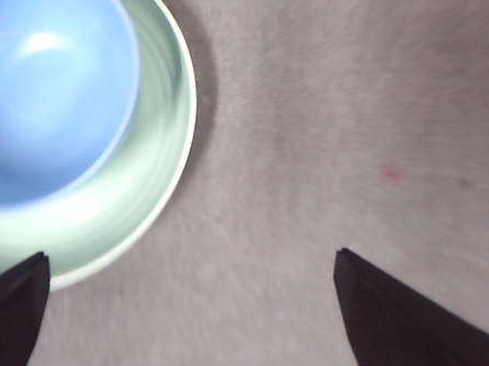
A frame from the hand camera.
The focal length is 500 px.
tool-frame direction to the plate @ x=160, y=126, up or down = Down.
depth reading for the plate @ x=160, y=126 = 29.0cm.
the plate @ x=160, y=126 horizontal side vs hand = Left.
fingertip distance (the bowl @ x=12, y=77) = 23.2cm.
